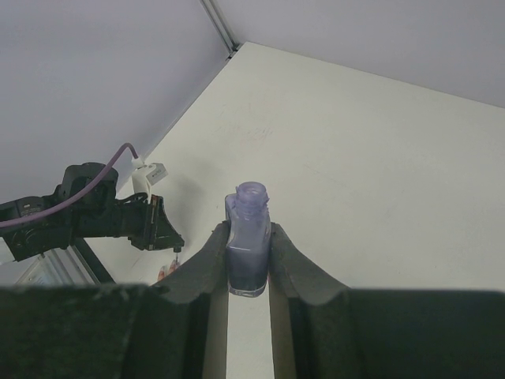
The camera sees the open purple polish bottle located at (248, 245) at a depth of 118 millimetres.
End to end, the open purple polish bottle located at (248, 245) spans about 48 millimetres.
